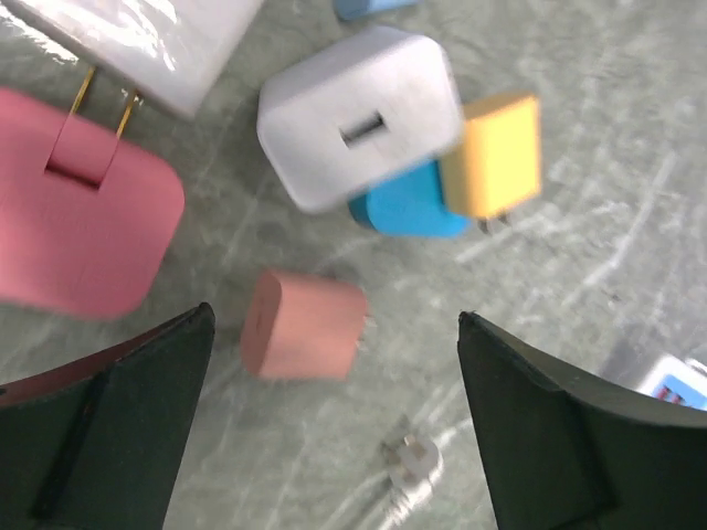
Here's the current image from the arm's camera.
After rotating the photo 90 degrees counterclockwise, is the yellow block at pixel (492, 170) higher or lower than the white adapter at pixel (369, 107)?
Answer: higher
If this photo were rotated 90 degrees counterclockwise, would the yellow block at pixel (492, 170) end up above or below the white adapter at pixel (369, 107)?
Answer: above
Suppose a laser rangefinder on the camera measures both. Which reflection returns sooner, the yellow block at pixel (492, 170) or the white adapter at pixel (369, 107)?
Answer: the white adapter
